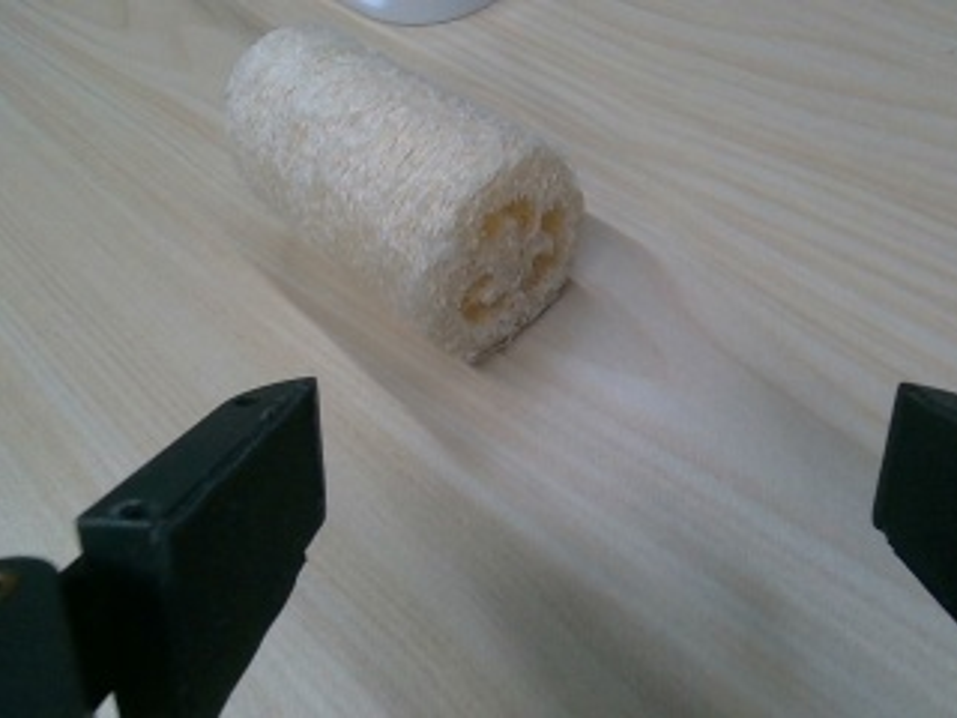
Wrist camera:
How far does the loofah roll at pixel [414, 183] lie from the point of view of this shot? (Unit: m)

0.122 m

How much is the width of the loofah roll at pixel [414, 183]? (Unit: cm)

4.3 cm

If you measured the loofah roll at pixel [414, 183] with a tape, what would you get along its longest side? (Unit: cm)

9.1 cm

